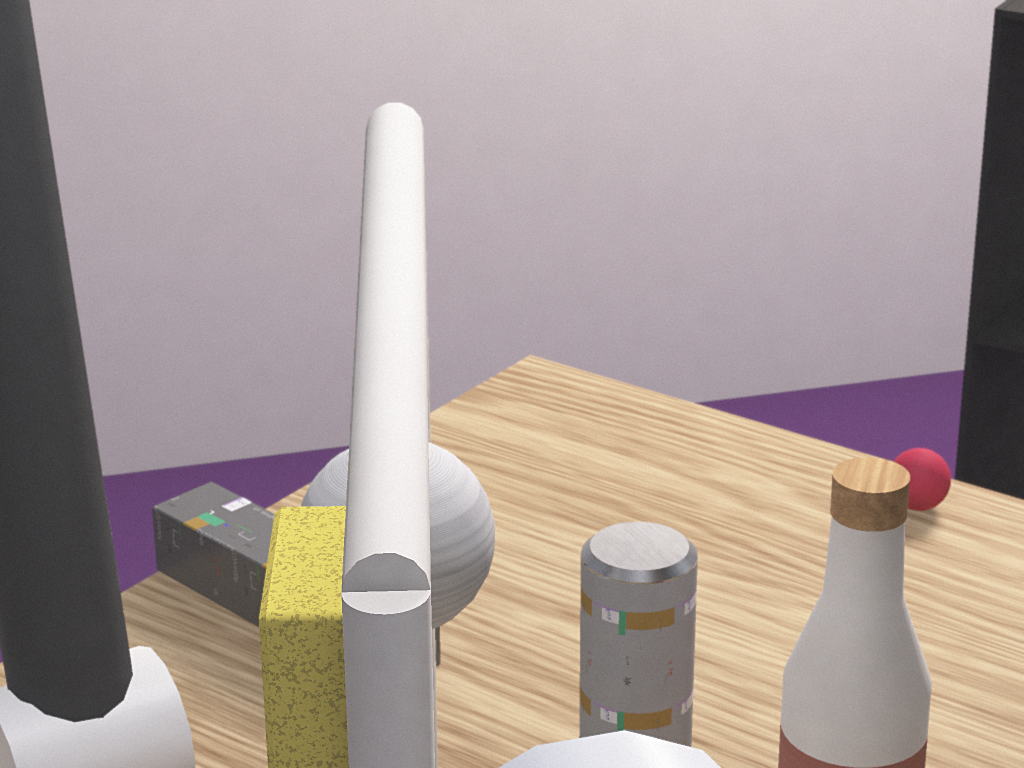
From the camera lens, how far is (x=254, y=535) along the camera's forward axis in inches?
49.25

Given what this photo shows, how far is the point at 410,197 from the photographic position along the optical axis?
2.647ft

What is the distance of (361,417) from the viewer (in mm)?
651

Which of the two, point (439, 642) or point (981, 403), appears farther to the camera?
point (981, 403)

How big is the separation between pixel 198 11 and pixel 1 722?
225.4cm

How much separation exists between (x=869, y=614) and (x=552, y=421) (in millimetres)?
575

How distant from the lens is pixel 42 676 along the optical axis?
0.925 meters

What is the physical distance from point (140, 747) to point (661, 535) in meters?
0.261

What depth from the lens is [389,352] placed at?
0.684 metres

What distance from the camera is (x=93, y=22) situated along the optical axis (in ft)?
9.992

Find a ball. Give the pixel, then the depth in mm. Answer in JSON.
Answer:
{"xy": [925, 478], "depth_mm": 1336}

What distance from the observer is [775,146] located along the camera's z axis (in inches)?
133.19

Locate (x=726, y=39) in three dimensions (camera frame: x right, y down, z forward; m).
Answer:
(0.305, -0.490, 3.292)

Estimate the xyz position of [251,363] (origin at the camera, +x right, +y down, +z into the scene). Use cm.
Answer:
(-37.3, -2.9, 330.8)

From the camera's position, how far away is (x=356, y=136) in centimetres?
320.7

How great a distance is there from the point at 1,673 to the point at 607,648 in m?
0.348

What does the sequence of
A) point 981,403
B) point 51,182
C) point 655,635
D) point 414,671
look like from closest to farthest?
point 414,671
point 51,182
point 655,635
point 981,403

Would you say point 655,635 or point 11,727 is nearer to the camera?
point 11,727
